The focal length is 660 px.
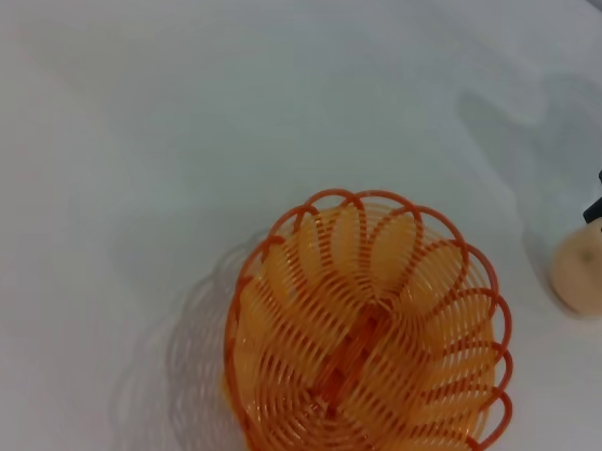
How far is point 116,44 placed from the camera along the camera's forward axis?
0.41 metres

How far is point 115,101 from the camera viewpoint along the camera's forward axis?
0.38 m

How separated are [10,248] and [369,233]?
0.594ft

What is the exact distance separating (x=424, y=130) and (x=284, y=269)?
21.7 centimetres

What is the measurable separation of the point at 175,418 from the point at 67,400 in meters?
0.05

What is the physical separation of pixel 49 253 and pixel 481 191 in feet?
1.00

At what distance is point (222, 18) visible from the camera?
1.550ft

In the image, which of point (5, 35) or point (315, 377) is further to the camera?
point (5, 35)

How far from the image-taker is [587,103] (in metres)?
0.63

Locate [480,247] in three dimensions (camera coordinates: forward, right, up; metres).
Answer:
(0.444, 0.120, -0.015)

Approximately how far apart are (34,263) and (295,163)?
6.90 inches

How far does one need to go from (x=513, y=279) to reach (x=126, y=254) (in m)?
0.26

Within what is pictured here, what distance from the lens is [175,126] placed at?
391 millimetres

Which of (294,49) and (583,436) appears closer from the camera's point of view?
(583,436)

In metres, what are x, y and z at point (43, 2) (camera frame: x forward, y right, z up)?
(0.405, -0.157, 0.136)

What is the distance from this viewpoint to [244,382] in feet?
0.97

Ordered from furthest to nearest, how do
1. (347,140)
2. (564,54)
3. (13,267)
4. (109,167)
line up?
(564,54)
(347,140)
(109,167)
(13,267)

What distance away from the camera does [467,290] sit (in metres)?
0.36

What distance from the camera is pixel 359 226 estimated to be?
35.8 centimetres

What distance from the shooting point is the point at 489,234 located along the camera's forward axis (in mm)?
456

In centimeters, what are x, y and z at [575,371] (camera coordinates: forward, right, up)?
(41.2, 16.9, -9.1)

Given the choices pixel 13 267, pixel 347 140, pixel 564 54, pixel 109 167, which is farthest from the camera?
pixel 564 54

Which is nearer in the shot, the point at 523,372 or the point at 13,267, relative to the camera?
the point at 13,267
